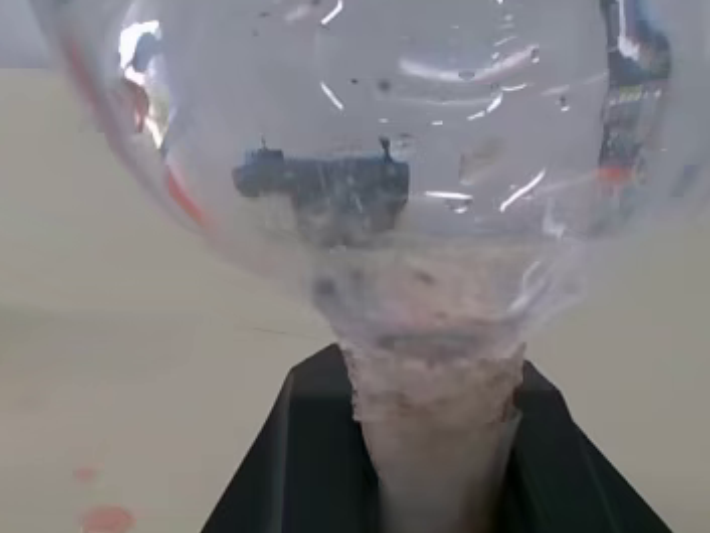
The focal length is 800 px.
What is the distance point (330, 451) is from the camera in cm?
6.7

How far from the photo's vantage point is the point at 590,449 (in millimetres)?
70

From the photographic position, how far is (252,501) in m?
0.06

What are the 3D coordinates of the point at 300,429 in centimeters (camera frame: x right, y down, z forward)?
(-0.5, 1.4, 6.9)

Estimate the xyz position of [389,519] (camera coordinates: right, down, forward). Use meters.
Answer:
(0.003, 0.021, 0.065)

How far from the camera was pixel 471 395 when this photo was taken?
0.06 metres

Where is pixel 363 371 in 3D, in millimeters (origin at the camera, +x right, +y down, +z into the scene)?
(1, 9, 65)

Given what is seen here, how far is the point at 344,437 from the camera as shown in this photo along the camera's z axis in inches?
2.70

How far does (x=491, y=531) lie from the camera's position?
0.07 m

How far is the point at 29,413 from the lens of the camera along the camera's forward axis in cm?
20.9

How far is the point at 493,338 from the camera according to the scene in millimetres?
63

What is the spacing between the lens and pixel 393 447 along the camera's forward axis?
64 millimetres
